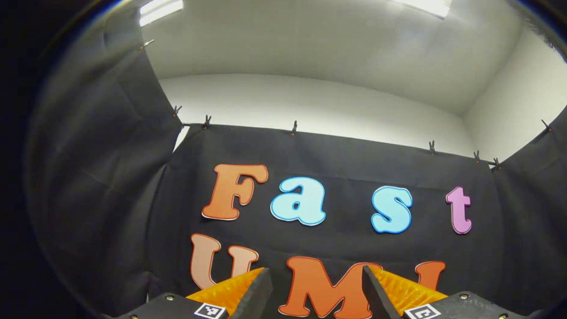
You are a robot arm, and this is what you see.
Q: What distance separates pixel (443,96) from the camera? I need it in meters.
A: about 1.696m
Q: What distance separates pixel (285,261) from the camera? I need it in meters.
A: about 0.540m
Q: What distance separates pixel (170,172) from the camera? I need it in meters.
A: about 0.771m
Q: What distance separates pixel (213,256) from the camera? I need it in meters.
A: about 0.563m
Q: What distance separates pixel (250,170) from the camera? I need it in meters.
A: about 0.706m
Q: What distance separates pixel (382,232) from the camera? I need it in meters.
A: about 0.542m
